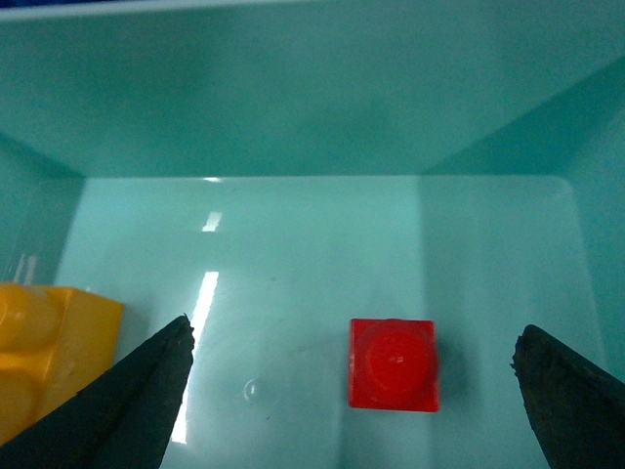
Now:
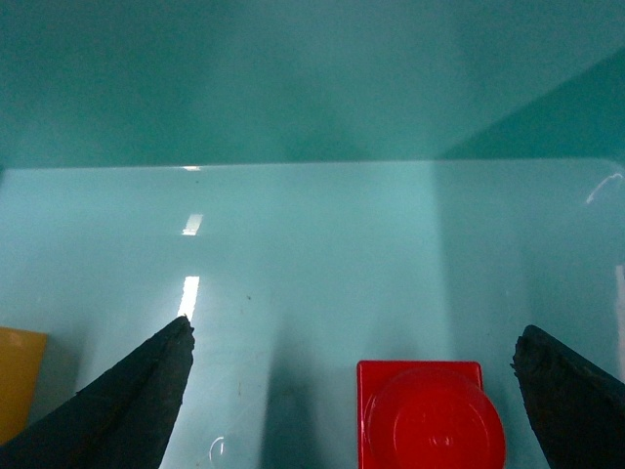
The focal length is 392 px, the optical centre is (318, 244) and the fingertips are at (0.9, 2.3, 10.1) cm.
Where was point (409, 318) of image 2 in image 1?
[395, 295]
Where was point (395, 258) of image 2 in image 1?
[385, 251]
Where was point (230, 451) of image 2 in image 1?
[260, 390]
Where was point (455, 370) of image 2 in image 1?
[416, 325]
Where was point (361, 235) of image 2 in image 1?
[358, 233]
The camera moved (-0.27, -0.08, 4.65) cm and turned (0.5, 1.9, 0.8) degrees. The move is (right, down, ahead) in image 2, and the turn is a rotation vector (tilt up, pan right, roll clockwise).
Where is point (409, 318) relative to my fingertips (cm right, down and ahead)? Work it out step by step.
Match in image 1: (395, 295)
Lens distortion: small
Corrected for the turn = (395, 295) rotated by (-0.5, -1.9, -0.8) degrees = (382, 297)
Disparity in x = 382 − 409 = -27 px
Pixels from centre = 382 − 318 = 64 px
Depth = (focal length × move right − pixels from centre × move ahead) / disparity = (392 × (-0.27) − 64 × 4.65) / (-27) = (-105.84 − 297.6) / (-27) = -403.44 / (-27) = 14.9 cm
Right of the camera = (x − centre x) × depth / focal length = (409 − 318) × 14.9 / 392 = 3.5 cm
Down from the camera = (y − centre y) × depth / focal length = (318 − 244) × 14.9 / 392 = 2.8 cm
From the fingertips = (right, down, depth) − fingertips = (3.5, 2.8, 14.9) − (0.9, 2.3, 10.1) = (2.6, 0.5, 4.8) cm
Is that point where the fingertips would close? no
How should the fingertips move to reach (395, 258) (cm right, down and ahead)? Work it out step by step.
Match in image 1: (385, 251)
Lens distortion: small
Corrected for the turn = (385, 251) rotated by (-0.5, -1.9, -0.8) degrees = (372, 254)
Disparity in x = 372 − 395 = -23 px
Pixels from centre = 372 − 318 = 54 px
Depth = (focal length × move right − pixels from centre × move ahead) / disparity = (392 × (-0.27) − 54 × 4.65) / (-23) = (-105.84 − 251.1) / (-23) = -356.94 / (-23) = 15.5 cm
Right of the camera = (x − centre x) × depth / focal length = (395 − 318) × 15.5 / 392 = 3.0 cm
Down from the camera = (y − centre y) × depth / focal length = (258 − 244) × 15.5 / 392 = 0.6 cm
From the fingertips = (right, down, depth) − fingertips = (3.0, 0.6, 15.5) − (0.9, 2.3, 10.1) = (2.1, -1.7, 5.4) cm
Is that point where the fingertips would close? no
